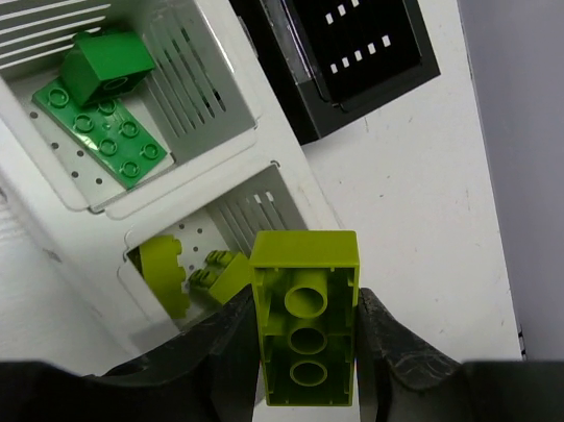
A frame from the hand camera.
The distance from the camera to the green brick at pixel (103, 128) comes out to 22.4 cm.
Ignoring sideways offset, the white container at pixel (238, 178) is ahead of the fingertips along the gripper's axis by 4.9 cm.
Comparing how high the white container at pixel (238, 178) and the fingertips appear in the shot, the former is higher.
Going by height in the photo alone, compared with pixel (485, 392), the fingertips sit higher.
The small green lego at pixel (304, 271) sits 2.9 cm from the gripper's fingertips.
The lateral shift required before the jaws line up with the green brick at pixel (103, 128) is 11.7 cm left.
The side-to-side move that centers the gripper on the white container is 3.1 cm left.
